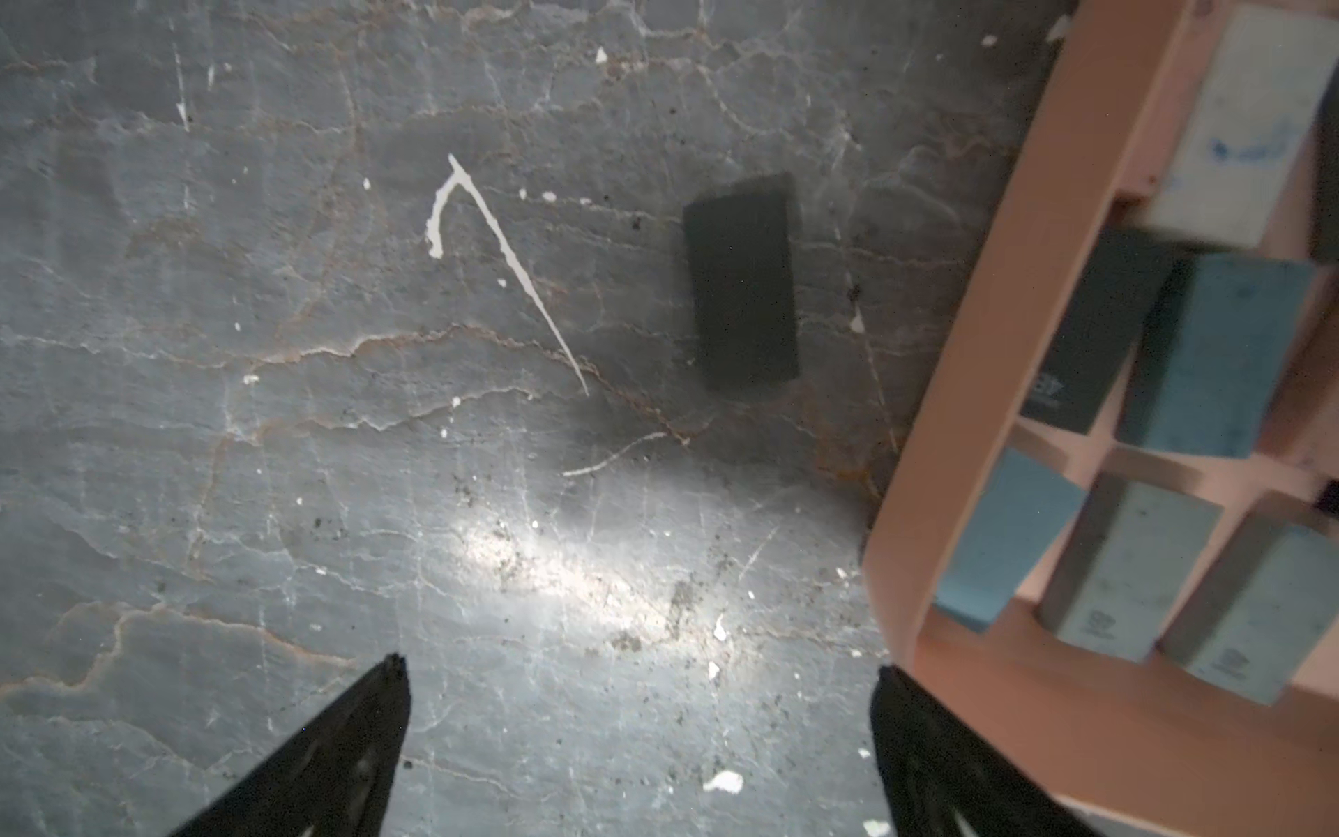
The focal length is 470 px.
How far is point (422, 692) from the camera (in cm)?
15.6
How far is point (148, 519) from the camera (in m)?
0.149
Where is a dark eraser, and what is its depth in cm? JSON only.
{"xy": [736, 224], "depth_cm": 12.8}
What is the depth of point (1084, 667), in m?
0.141
